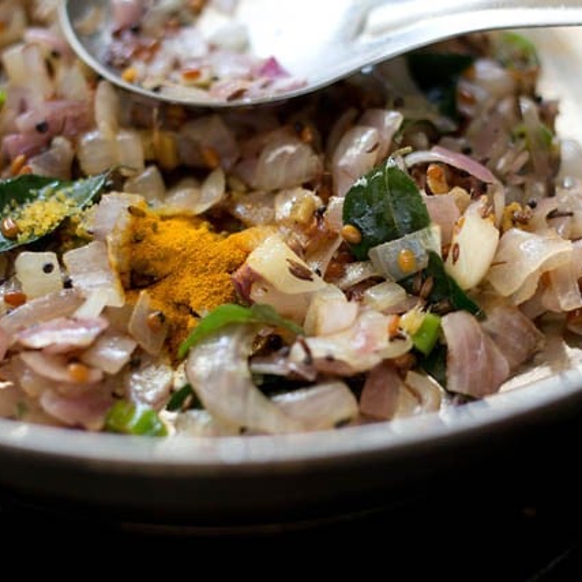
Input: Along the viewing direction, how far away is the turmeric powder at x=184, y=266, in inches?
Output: 11.4 inches
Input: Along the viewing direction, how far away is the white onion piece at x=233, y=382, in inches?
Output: 10.3 inches
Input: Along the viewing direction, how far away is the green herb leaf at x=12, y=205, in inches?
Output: 12.1 inches
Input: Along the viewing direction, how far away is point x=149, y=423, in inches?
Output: 10.4 inches
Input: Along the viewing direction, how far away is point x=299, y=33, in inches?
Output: 13.8 inches
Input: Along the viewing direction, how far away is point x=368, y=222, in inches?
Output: 11.3 inches
